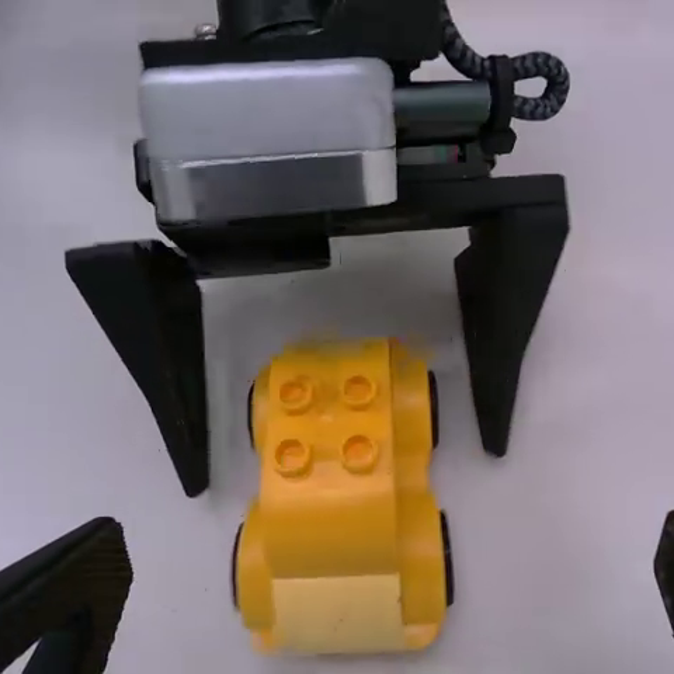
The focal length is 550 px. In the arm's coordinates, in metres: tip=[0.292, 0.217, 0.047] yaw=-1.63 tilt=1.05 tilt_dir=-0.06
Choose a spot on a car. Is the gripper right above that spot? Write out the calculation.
Car: at (337, 520)
Where the gripper would land: (392, 596)
Gap right in the image ≈ -0.012 m
Gap up in the image ≈ 0.015 m
Image right, in the arm's axes = (cos(yaw), sin(yaw)) = (cos(-1.63), sin(-1.63)) = (-0.059, -0.998)
Image up, in the arm's axes = (-sin(yaw), cos(yaw)) = (0.998, -0.059)
Move = gap right × image right + gap up × image up = -0.012 × (-0.059, -0.998) + 0.015 × (0.998, -0.059) = (0.016, 0.011) m
Goal = tip + move = (0.292, 0.217) + (0.016, 0.011) = (0.308, 0.228) m
Distance to move = √(0.016² + 0.011²) = 0.019 m
Lined up (within 0.02 m)? 0.019 < 0.02, so yes
